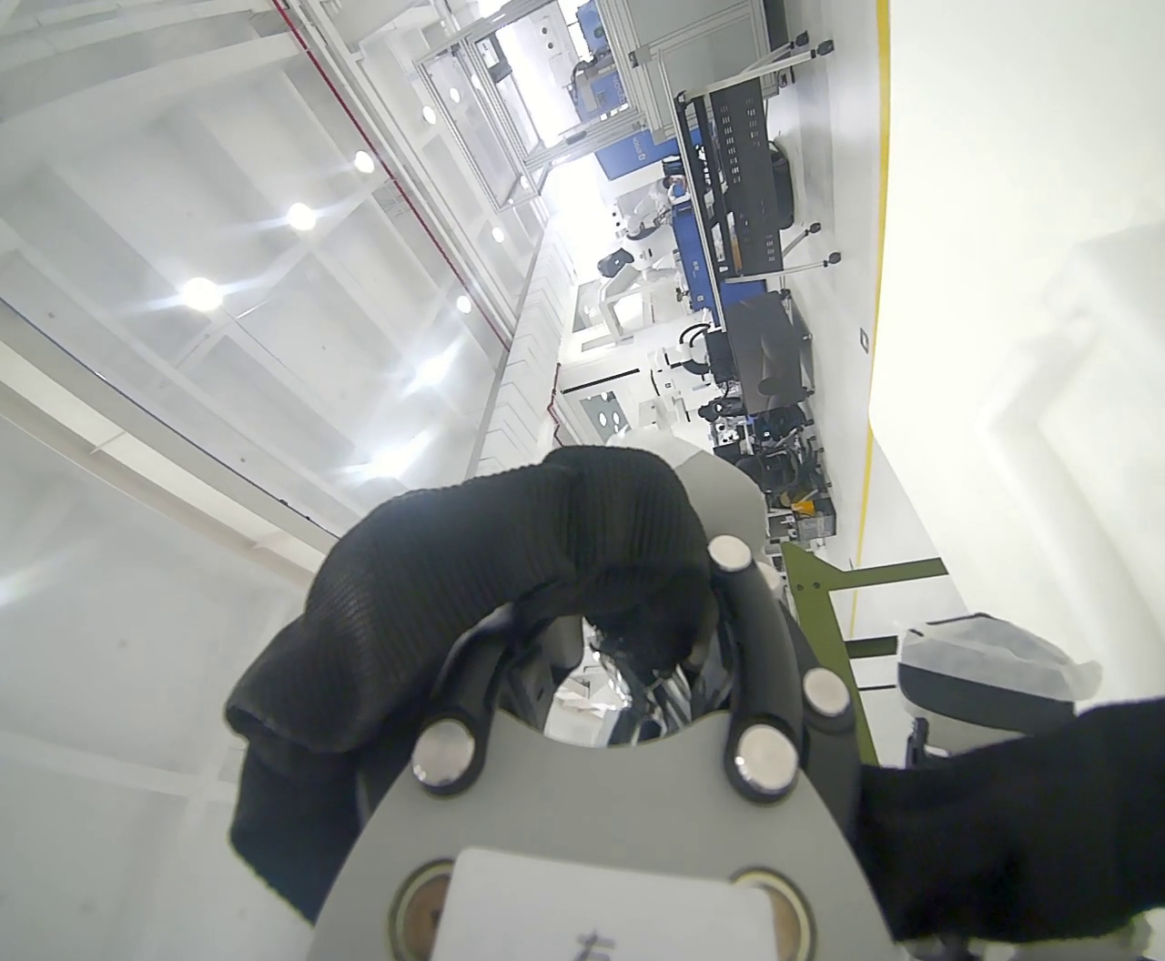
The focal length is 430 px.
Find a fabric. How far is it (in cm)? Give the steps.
Position in the image: (592, 531)
Edges: (239, 787), (677, 479)
Size in the image = sqrt((677 - 239)^2 + (787 - 479)^2) = 535 px
True size: about 8.8 cm
Distance = focal length * true size / size in the image = 430 * 8.8 / 535 = 7.1 cm
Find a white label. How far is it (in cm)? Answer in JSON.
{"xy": [507, 905], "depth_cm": 4.5}
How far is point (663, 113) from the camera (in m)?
2.520
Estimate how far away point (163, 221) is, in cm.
261.5
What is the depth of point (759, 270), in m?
2.564
